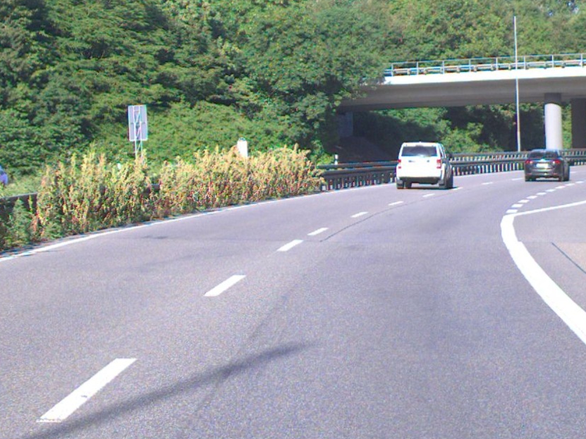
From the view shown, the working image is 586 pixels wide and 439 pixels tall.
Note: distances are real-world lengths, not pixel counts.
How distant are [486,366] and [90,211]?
1062 inches

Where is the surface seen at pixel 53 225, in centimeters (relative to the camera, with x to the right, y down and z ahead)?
(-397, 10, 4025)

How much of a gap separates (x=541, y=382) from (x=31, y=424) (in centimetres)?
388

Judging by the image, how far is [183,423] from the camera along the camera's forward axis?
13676 mm

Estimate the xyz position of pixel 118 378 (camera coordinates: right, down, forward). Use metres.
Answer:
(-1.17, 1.06, 16.21)

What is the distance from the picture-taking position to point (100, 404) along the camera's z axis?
1455 cm

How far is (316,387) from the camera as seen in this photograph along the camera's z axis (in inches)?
617

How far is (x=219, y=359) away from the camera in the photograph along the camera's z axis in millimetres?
17618

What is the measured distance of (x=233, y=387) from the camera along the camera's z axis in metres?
15.7

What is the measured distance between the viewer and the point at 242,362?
17.5m

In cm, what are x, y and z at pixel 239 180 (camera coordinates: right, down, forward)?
(-138, -101, 6246)

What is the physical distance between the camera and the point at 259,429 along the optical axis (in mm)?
13331

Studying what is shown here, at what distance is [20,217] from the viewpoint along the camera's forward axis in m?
38.2

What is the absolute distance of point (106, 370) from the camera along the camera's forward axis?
16810 mm
